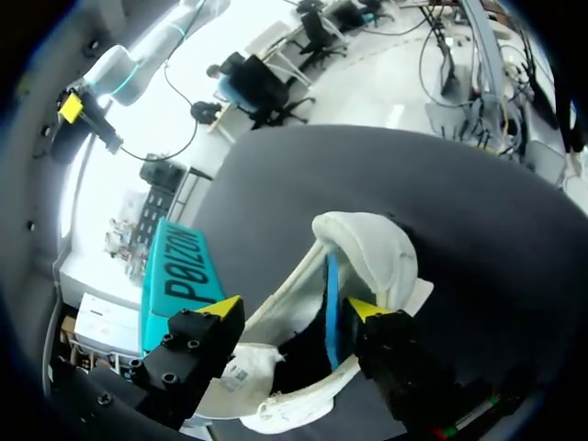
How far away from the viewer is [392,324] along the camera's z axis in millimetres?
76

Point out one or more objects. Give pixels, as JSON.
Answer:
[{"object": "shoe", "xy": [367, 253]}, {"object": "blue strip", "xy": [331, 308]}]

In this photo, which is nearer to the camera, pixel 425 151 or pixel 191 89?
pixel 425 151

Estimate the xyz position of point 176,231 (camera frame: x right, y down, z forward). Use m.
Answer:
(-0.348, 0.017, 0.493)

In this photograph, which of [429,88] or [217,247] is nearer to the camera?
[217,247]

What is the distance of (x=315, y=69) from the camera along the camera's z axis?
239.9 centimetres

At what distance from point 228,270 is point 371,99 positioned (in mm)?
1713

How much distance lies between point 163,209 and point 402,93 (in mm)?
2960

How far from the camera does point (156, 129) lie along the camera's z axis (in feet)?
6.53

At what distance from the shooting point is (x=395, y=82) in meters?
1.18

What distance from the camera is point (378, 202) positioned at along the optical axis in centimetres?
20.4

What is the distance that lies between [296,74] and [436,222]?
10.217 feet

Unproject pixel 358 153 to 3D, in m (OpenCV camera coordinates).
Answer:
(0.088, -0.101, 0.248)

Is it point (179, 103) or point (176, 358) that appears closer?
point (176, 358)

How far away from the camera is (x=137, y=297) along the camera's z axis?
2.28 metres

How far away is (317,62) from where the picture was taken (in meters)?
2.41

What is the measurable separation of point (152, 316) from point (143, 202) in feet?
8.75

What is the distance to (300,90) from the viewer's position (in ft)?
7.87
